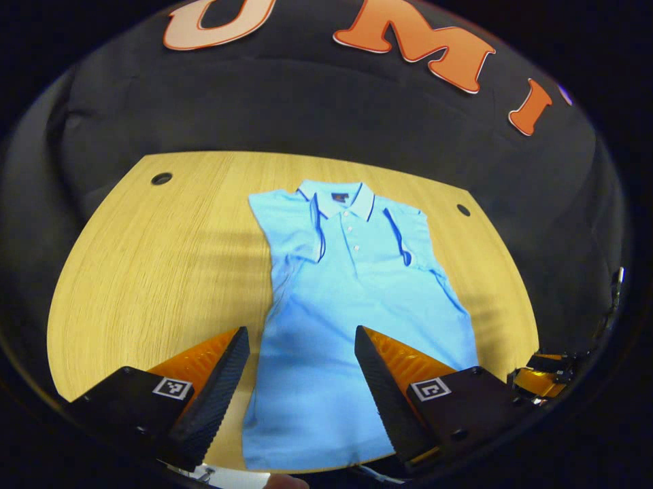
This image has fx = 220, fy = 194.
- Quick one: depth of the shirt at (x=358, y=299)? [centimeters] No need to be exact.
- 32 cm
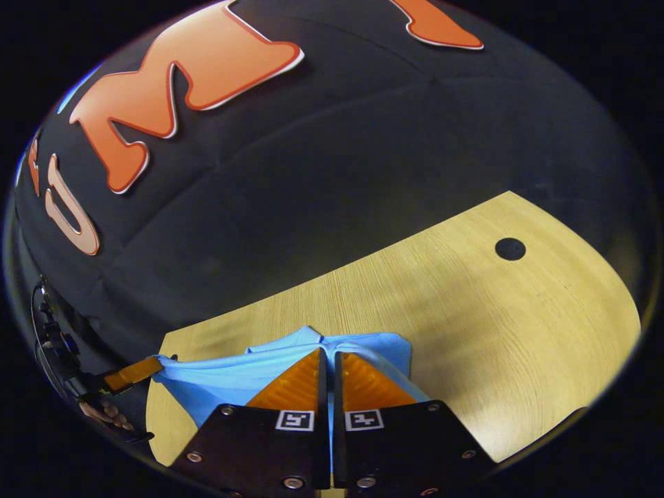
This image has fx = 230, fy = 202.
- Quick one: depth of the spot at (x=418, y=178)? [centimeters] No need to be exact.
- 30 cm
